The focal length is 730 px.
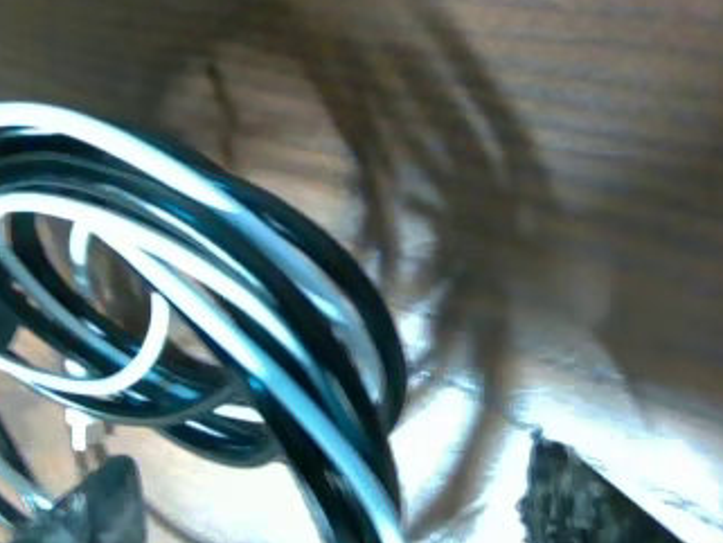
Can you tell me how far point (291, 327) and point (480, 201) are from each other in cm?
4.4

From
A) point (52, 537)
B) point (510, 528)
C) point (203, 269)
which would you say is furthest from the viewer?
point (510, 528)

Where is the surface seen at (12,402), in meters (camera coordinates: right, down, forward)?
(-0.093, 0.035, 0.188)

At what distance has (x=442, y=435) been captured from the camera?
0.13 metres

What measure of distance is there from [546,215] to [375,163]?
0.03 meters

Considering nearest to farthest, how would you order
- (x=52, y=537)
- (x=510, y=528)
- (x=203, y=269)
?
(x=52, y=537), (x=203, y=269), (x=510, y=528)

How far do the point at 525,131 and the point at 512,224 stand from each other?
15 mm

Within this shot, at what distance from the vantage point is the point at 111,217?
0.320 feet

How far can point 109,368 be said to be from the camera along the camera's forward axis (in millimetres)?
140

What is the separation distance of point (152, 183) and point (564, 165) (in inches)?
2.46

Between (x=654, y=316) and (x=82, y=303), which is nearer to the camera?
(x=654, y=316)

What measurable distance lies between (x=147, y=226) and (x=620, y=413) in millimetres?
77

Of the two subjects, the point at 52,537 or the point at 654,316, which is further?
the point at 654,316

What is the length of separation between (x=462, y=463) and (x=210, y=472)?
5.9cm

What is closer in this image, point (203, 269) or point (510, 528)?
point (203, 269)

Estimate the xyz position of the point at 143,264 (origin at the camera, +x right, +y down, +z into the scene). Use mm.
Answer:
(-30, -1, 98)

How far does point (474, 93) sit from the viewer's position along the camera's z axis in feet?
0.40

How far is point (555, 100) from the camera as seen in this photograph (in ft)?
0.38

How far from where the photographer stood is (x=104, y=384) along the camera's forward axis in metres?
0.14

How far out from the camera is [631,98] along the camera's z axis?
110mm

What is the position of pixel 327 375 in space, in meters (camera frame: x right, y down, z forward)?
(-0.005, 0.014, 0.096)

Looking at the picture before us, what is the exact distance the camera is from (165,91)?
151 mm

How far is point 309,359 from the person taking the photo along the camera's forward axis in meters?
0.10
